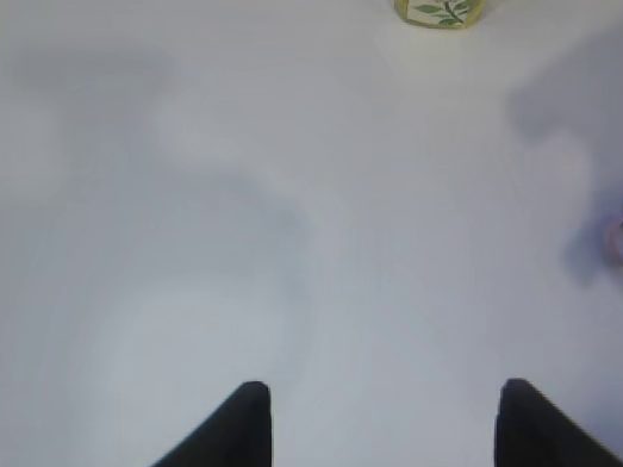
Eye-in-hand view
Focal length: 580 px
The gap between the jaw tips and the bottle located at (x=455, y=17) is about 32.5 cm.
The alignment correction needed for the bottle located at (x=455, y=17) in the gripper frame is 4.9 cm to the right and 8.7 cm up.
